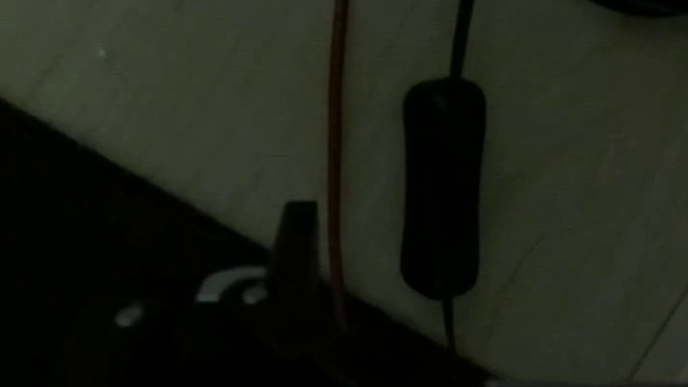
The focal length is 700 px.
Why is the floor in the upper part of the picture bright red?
It isn't red; it's a dim grayish-beige.
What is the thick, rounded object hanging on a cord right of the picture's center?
It looks like a dark inline switch or control box on a cord.
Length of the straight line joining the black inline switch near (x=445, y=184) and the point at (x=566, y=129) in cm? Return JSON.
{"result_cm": 4.9}
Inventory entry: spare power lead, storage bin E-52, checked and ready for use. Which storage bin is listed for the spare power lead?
The spare power lead is listed in bin E-52.
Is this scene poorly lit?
Yes, the whole picture is very dark.
